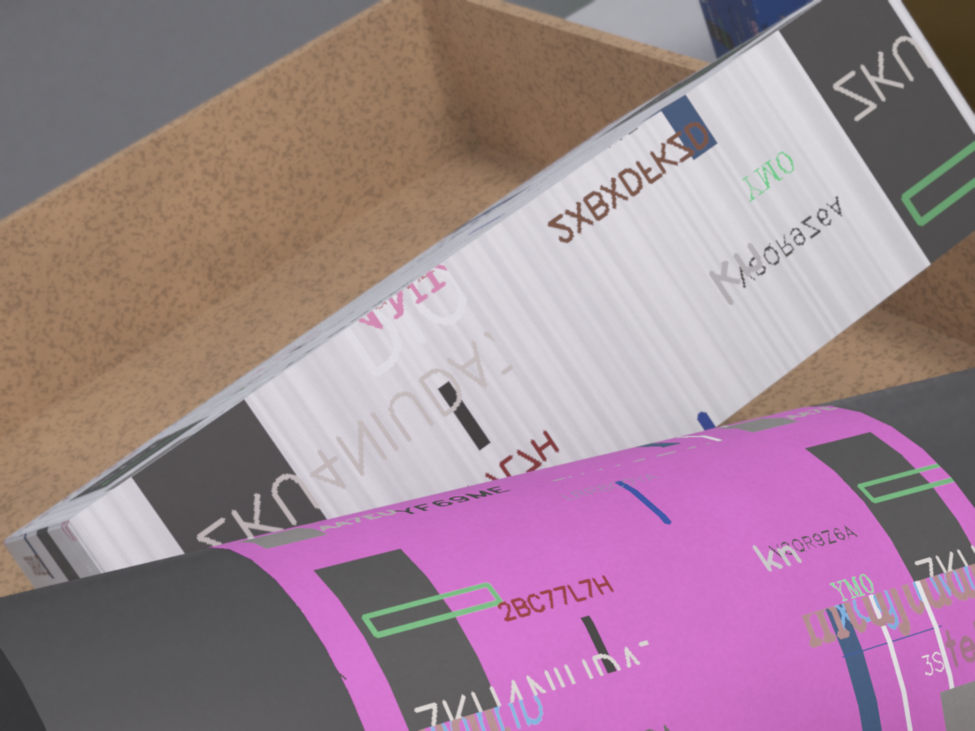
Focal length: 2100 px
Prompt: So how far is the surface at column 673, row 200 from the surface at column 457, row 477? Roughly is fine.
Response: 75 millimeters

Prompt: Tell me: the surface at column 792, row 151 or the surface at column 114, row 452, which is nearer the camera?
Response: the surface at column 792, row 151

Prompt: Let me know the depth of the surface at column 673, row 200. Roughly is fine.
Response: 437 millimeters

